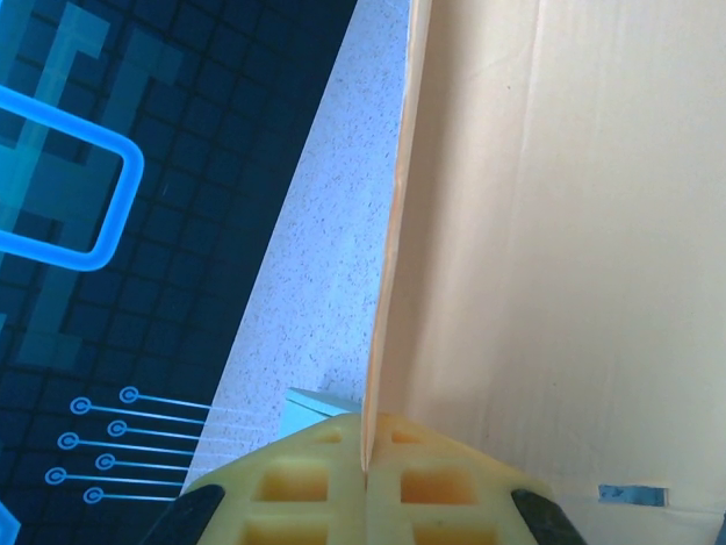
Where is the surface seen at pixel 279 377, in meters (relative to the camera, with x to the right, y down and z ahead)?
(-0.071, 0.088, 0.381)

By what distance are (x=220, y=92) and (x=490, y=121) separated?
38.1 centimetres

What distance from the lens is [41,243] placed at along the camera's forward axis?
40.2 centimetres

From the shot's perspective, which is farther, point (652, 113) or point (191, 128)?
point (191, 128)

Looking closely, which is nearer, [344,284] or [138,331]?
[344,284]

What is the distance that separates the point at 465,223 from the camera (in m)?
0.14

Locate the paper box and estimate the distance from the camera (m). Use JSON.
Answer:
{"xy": [570, 228], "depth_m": 0.136}

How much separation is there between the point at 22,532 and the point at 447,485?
549 mm

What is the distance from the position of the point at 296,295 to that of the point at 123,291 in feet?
0.59

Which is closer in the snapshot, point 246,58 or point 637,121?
point 637,121

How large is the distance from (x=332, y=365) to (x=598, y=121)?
0.23m

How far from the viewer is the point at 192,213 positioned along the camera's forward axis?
457 mm

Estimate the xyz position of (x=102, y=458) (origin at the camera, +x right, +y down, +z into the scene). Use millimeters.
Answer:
(-267, 190, 457)

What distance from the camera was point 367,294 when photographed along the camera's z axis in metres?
0.31

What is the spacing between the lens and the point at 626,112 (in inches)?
5.31

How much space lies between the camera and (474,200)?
0.463ft

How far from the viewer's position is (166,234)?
449 millimetres

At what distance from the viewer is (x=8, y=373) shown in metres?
0.41
